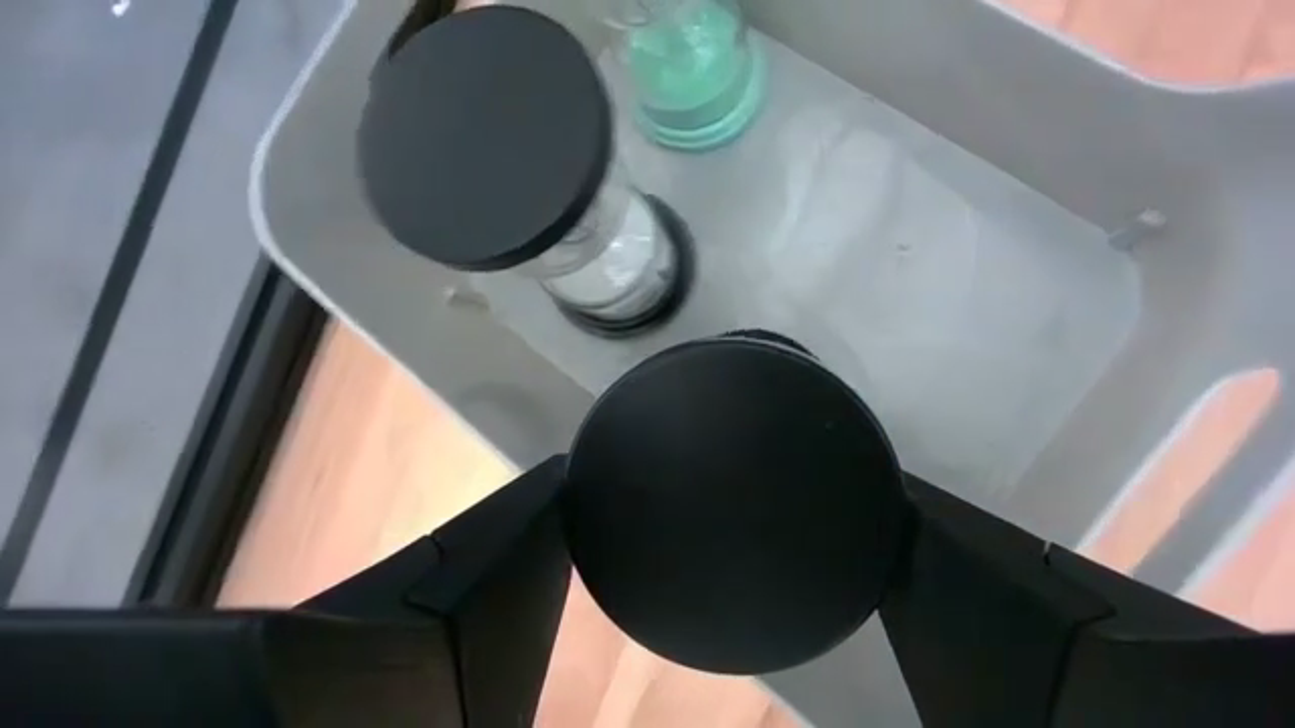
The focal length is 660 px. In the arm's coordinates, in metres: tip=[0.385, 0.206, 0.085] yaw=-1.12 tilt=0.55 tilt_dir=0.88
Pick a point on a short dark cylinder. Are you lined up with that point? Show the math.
Short dark cylinder: at (733, 502)
Spot straight below the gripper: (714, 484)
Gap right in the image ≈ 0.005 m
Gap up in the image ≈ -0.003 m
Image right, in the arm's axes = (cos(yaw), sin(yaw)) = (cos(-1.12), sin(-1.12)) = (0.436, -0.900)
Image up, in the arm's axes = (-sin(yaw), cos(yaw)) = (0.900, 0.436)
Move = gap right × image right + gap up × image up = 0.005 × (0.436, -0.900) + (-0.003) × (0.900, 0.436) = (-0.001, -0.006) m
Target = tip + move = (0.385, 0.206) + (-0.001, -0.006) = (0.384, 0.200) m
Distance to move = √((-0.001)² + (-0.006)²) = 0.006 m
Lined up (within 0.02 m)? 0.006 < 0.02, so yes
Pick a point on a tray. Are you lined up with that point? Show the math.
Tray: at (952, 263)
Spot straight below the gripper: (714, 484)
Gap right in the image ≈ 0.054 m
Gap up in the image ≈ 0.059 m
Image right, in the arm's axes = (cos(yaw), sin(yaw)) = (cos(-1.12), sin(-1.12)) = (0.436, -0.900)
Image up, in the arm's axes = (-sin(yaw), cos(yaw)) = (0.900, 0.436)
Move = gap right × image right + gap up × image up = 0.054 × (0.436, -0.900) + 0.059 × (0.900, 0.436) = (0.077, -0.023) m
Target = tip + move = (0.385, 0.206) + (0.077, -0.023) = (0.462, 0.183) m
Distance to move = √(0.077² + (-0.023)²) = 0.080 m
Lined up (within 0.02 m)? 0.080 ≥ 0.02, so no
